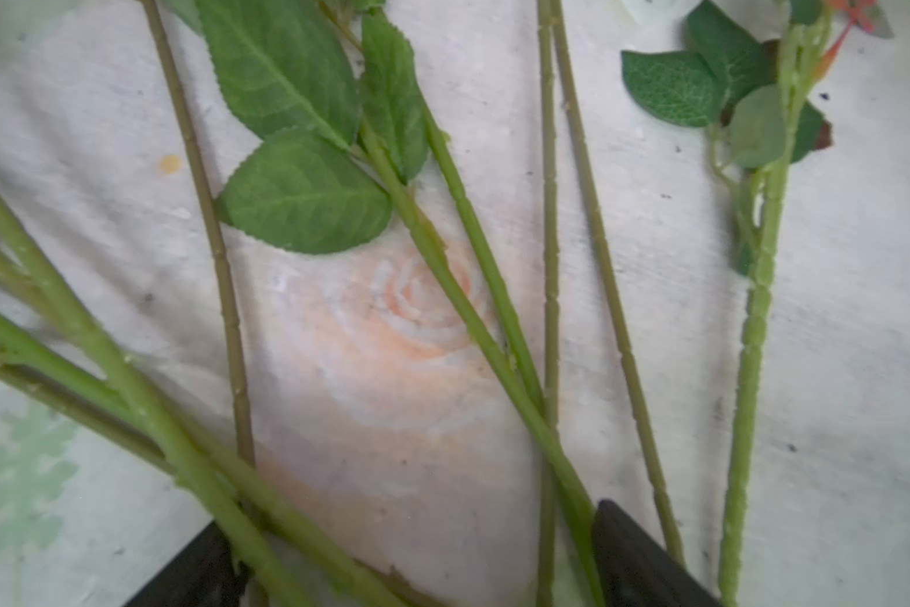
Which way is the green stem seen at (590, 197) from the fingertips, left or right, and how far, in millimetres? right by 58
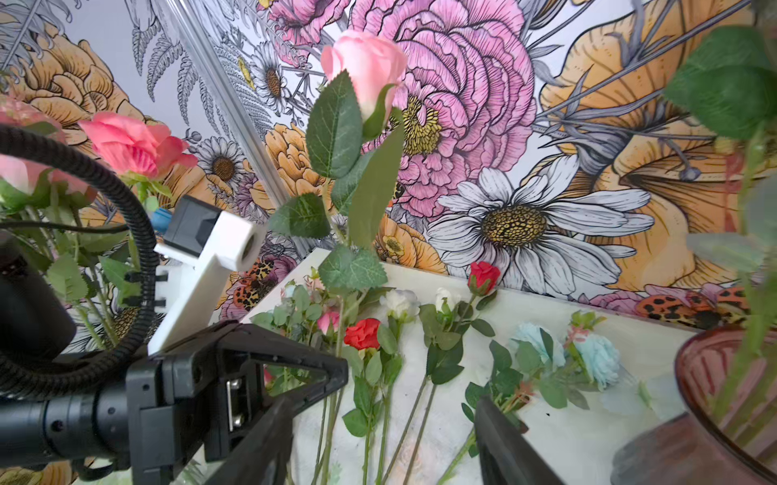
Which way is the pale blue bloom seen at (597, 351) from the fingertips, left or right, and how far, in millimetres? right by 275
